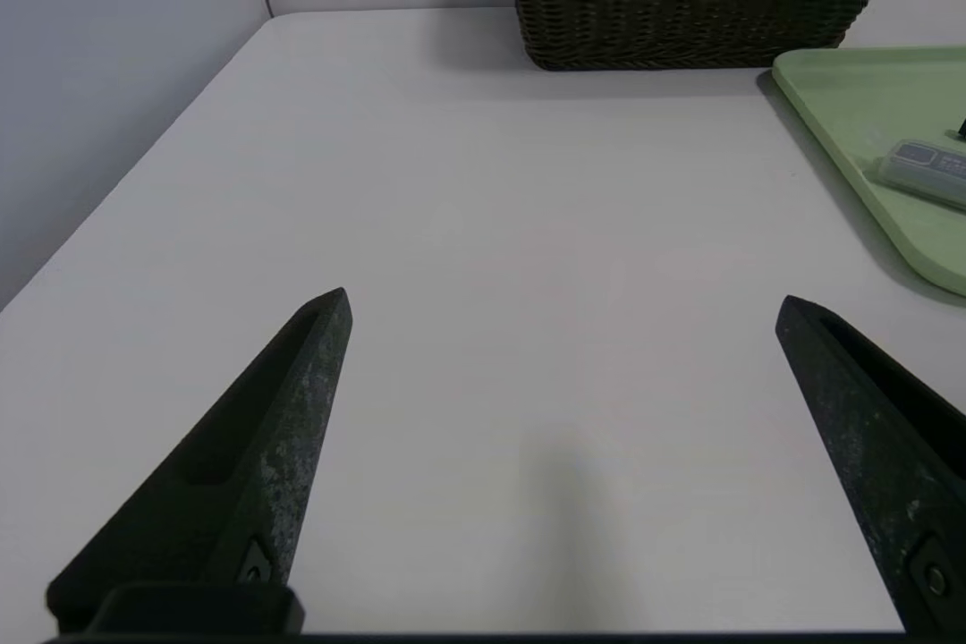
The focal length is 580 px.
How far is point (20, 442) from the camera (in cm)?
21.4
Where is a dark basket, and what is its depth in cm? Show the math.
Position in the image: (584, 34)
Edges: (522, 34), (843, 34)
Apparent size = 843 - 522 = 321 px
Actual size: about 23.4 cm
Distance from the camera = focal length * actual size / apparent size = 580 * 23.4 / 321 = 42.3 cm
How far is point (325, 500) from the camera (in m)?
0.194
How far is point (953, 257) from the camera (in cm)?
26.9
